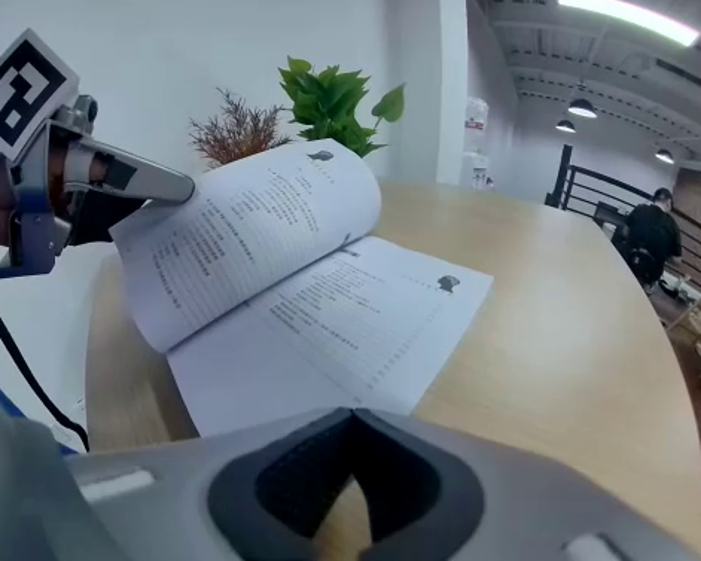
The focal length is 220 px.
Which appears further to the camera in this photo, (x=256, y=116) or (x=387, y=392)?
(x=256, y=116)

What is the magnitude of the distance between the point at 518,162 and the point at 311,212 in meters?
6.07

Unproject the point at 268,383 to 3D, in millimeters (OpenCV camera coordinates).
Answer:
(-50, 62, 123)

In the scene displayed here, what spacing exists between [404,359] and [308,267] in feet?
0.47

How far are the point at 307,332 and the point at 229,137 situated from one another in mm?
547

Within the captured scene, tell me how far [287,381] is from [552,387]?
176 millimetres

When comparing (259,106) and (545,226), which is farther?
(259,106)

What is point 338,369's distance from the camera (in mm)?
131

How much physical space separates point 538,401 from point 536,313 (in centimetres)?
9.9

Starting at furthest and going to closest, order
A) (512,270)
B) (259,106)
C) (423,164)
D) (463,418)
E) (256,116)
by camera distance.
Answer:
(423,164)
(259,106)
(256,116)
(512,270)
(463,418)

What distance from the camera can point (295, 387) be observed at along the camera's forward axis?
0.12 meters

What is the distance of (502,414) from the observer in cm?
10.2

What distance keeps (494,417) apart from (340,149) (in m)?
0.29

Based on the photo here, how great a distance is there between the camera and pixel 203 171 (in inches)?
22.73

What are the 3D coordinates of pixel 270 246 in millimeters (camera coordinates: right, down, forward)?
(-67, -29, 182)

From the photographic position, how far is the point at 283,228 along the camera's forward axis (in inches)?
7.43

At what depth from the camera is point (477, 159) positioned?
1699mm

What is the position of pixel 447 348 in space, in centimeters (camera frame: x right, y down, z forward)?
(6.6, 4.6, 14.1)

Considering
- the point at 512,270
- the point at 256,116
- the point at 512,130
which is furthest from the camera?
the point at 512,130

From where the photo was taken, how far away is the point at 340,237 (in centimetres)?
24.4

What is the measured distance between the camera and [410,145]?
49.19 inches

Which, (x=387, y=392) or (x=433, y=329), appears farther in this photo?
(x=433, y=329)

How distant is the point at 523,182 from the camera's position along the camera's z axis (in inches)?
164.74
